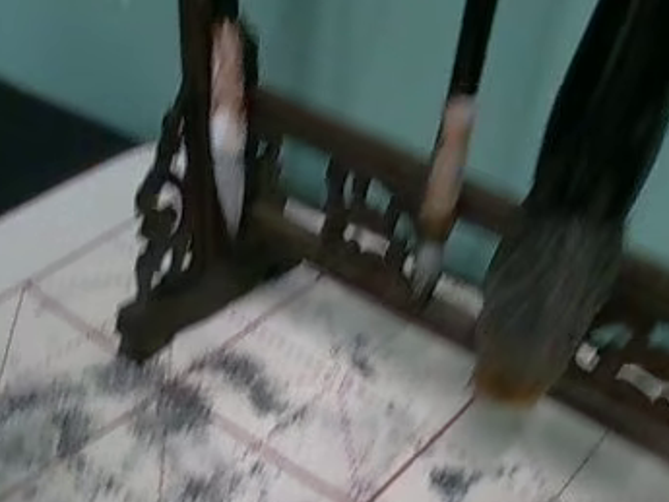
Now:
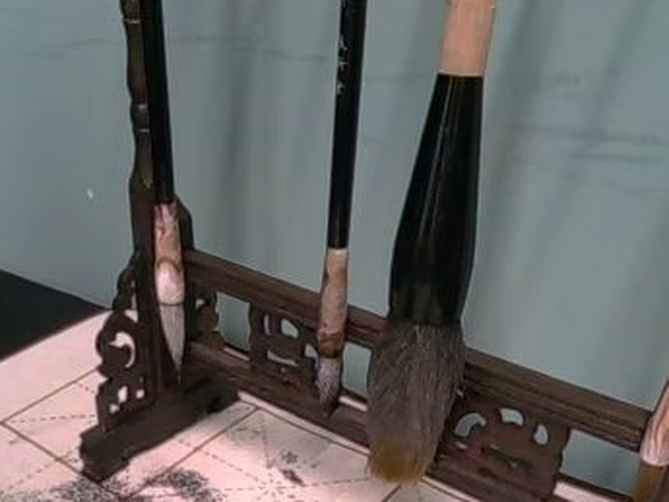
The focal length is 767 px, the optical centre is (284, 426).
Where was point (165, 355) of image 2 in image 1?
[218, 217]
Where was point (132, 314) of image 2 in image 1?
[180, 166]
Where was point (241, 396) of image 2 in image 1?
[303, 261]
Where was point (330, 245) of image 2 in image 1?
[452, 94]
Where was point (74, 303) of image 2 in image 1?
[105, 134]
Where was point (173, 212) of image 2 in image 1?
[236, 33]
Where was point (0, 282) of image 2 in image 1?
[20, 104]
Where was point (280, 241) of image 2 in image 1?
[358, 68]
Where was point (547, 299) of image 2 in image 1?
out of view
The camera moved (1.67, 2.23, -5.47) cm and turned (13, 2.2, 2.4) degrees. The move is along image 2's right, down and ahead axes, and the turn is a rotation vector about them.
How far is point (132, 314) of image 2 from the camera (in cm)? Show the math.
Match in image 1: (180, 166)
Lens distortion: small
With the camera's turn undone = (180, 166) rotated by (-13, -2.2, -2.4) degrees = (149, 353)
Disparity in y = 353 − 314 = 39 px
Pixels from centre = 353 − 426 = -73 px
Depth = (focal length × move down − pixels from centre × move ahead) / disparity = (767 × 2.23 − (-73) × (-5.47)) / 39 = (1710.41 − 399.31) / 39 = 1311.1 / 39 = 33.6 cm
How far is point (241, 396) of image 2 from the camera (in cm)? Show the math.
Match in image 1: (303, 261)
Lens distortion: small
With the camera's turn undone = (303, 261) rotated by (-13, -2.2, -2.4) degrees = (270, 437)
Disparity in y = 437 − 396 = 41 px
Pixels from centre = 437 − 426 = 11 px
Depth = (focal length × move down − pixels from centre × move ahead) / disparity = (767 × 2.23 − 11 × (-5.47)) / 41 = (1710.41 − (-60.17)) / 41 = 1770.58 / 41 = 43.2 cm
